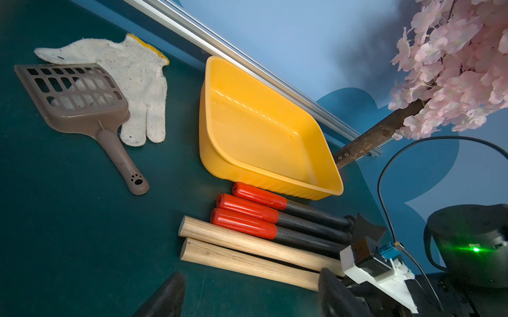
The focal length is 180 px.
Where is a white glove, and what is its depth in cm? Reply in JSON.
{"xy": [133, 62], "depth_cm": 29.2}
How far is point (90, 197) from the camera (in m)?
0.19
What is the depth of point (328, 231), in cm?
38.2
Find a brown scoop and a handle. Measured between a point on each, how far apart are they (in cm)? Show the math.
Brown scoop: at (78, 98), depth ~ 20.8 cm
Handle: at (106, 136), depth ~ 21.6 cm
Gap in the image plane ~ 5.0 cm
Depth gap = 21.6 - 20.8 = 0.8 cm
Straight-line distance = sqrt(gap in the image plane**2 + depth gap**2) = sqrt(5.0**2 + 0.8**2) = 5.1 cm
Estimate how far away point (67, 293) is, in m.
0.15
